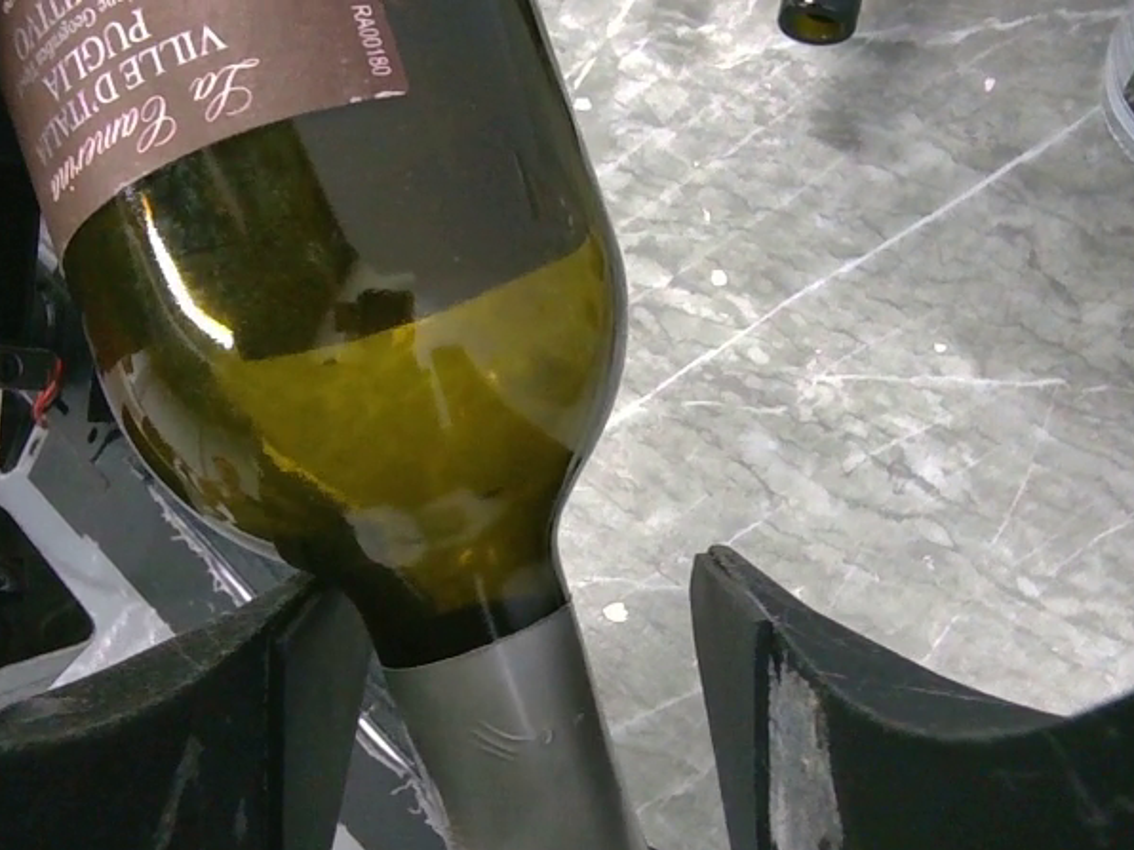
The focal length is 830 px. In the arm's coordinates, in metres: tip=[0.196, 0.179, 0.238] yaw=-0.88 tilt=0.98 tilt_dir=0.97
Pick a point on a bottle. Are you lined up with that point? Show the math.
Bottle: pixel (314, 185)
Going straight down, the gripper lands at: (536, 556)
Error right in the image ≈ 0.000 m
Error up in the image ≈ 0.047 m
Image right, in the arm's axes = (cos(yaw), sin(yaw)) = (cos(-0.88), sin(-0.88)) = (0.637, -0.771)
Image up, in the arm's axes = (-sin(yaw), cos(yaw)) = (0.771, 0.637)
Move = error right × image right + error up × image up = 0.000 × (0.637, -0.771) + 0.047 × (0.771, 0.637) = (0.036, 0.030) m
Goal = tip + move = (0.196, 0.179) + (0.036, 0.030) = (0.232, 0.209) m
Length of the move = √(0.036² + 0.030²) = 0.047 m
Lined up (within 0.02 m)? 0.047 ≥ 0.02, so no
